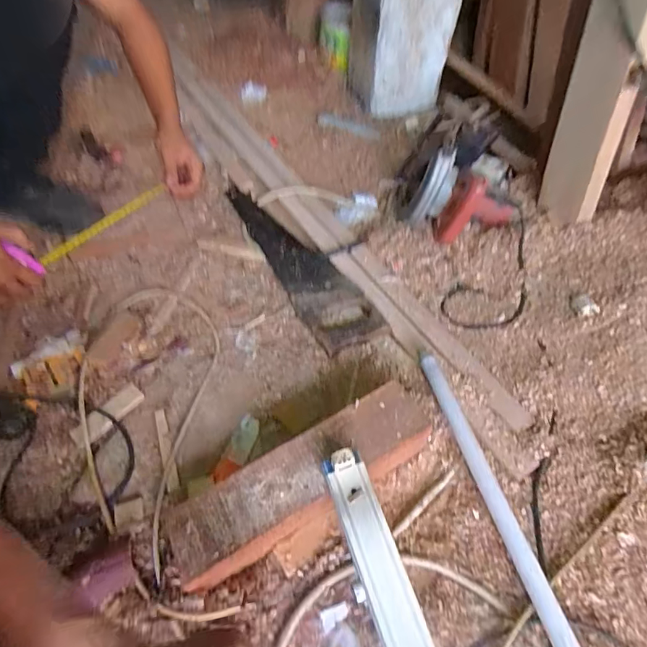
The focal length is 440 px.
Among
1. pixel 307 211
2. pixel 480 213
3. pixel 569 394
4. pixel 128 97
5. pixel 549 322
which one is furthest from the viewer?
pixel 128 97

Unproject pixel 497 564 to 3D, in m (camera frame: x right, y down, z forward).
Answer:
(0.210, 0.292, 0.540)

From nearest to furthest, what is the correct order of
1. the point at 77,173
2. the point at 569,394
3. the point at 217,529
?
1. the point at 217,529
2. the point at 569,394
3. the point at 77,173

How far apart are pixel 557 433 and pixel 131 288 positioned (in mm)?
768

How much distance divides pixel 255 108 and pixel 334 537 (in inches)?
50.19

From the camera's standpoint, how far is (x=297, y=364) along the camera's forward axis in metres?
0.743

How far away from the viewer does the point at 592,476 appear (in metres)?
0.584

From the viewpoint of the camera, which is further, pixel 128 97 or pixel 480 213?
pixel 128 97

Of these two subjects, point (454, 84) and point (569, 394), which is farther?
point (454, 84)

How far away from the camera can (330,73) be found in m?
1.430

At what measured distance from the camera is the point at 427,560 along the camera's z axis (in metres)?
0.548

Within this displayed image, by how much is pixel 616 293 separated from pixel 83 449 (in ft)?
2.957

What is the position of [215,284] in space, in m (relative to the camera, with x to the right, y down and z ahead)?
(-0.213, -0.077, 0.880)

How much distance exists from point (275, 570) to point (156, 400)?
1.037 ft

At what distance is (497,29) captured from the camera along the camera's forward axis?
125.2 centimetres

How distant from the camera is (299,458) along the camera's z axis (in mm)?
556

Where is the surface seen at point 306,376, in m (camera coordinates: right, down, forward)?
(-0.028, 0.086, 0.731)

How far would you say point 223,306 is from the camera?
33.16 inches

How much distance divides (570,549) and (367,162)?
0.942 m

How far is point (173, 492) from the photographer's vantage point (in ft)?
1.949

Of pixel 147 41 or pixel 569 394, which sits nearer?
pixel 569 394

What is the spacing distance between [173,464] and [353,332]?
344mm

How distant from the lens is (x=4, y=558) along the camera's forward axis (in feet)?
1.126
